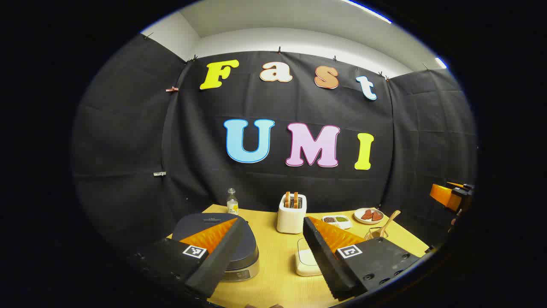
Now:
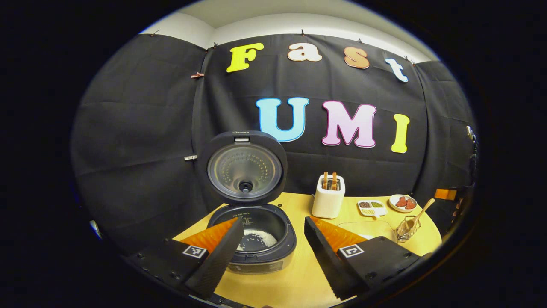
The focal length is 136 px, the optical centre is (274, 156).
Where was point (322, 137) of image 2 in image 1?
[286, 158]
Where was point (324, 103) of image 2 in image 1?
[289, 125]
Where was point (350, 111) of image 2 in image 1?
[313, 133]
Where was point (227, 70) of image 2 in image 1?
[200, 87]
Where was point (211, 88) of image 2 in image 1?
[183, 104]
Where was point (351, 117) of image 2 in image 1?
[314, 138]
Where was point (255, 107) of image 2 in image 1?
[223, 127]
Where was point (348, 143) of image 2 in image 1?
[310, 163]
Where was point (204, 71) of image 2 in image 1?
[179, 85]
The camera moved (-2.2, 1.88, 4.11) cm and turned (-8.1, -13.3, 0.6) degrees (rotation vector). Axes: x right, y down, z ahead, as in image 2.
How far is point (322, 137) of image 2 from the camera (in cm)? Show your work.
Match in image 1: (286, 158)
Lens distortion: small
Corrected for the turn = (286, 158) rotated by (8.1, 13.3, -0.6) degrees = (319, 138)
Parallax in x = 319 - 322 = -3 px, too small to triangulate
Estimated depth ≈ 77.3 cm
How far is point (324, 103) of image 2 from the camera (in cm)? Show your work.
Match in image 1: (289, 125)
Lens distortion: too large to triangulate
Estimated depth ≈ 73.5 cm
